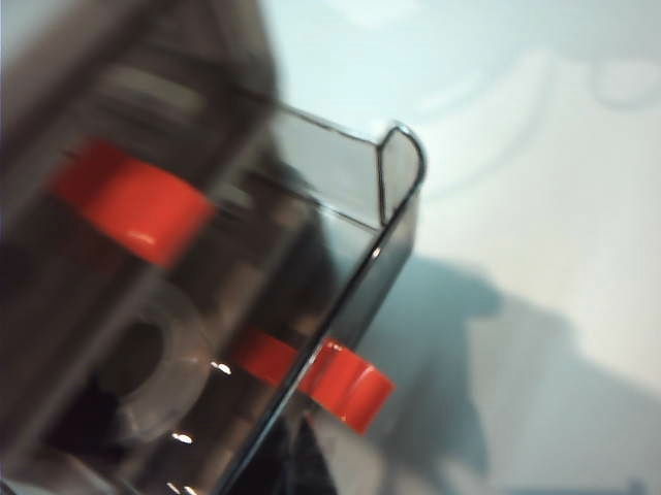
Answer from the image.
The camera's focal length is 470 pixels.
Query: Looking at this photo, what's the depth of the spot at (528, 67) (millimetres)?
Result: 278
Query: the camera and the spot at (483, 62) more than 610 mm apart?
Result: nope
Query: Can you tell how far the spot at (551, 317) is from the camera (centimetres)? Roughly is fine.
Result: 20
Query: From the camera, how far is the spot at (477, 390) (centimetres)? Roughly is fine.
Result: 19
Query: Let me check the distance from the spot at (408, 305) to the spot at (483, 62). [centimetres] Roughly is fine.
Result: 17
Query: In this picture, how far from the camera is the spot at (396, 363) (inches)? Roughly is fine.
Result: 8
